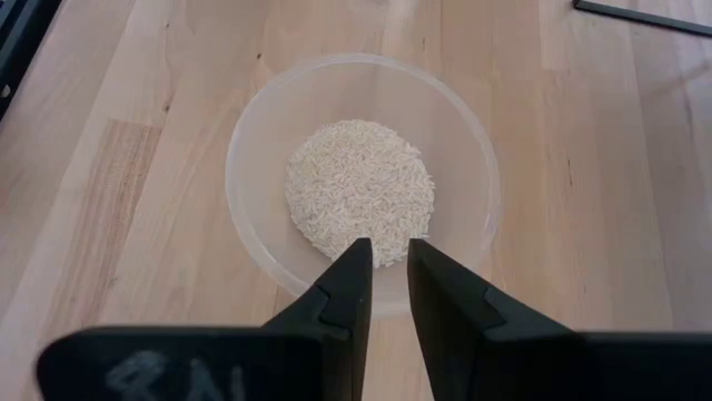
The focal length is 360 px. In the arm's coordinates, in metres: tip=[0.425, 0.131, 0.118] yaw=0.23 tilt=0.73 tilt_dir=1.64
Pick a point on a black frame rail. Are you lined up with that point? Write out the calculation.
Black frame rail: pixel (634, 16)
Going straight down, the gripper lands at: (342, 299)
Gap right in the picture ≈ 0.281 m
Gap up in the picture ≈ 0.270 m
Picture right, in the arm's axes = (cos(yaw), sin(yaw)) = (cos(0.23), sin(0.23)) = (0.974, 0.228)
Picture up, in the arm's axes = (-sin(yaw), cos(yaw)) = (-0.228, 0.974)
Move = gap right × picture right + gap up × picture up = 0.281 × (0.974, 0.228) + 0.270 × (-0.228, 0.974) = (0.212, 0.327) m
New position = tip + move = (0.425, 0.131) + (0.212, 0.327) = (0.637, 0.458) m
Distance to move = √(0.212² + 0.327²) = 0.390 m
Lined up (within 0.02 m)? 0.390 ≥ 0.02, so no
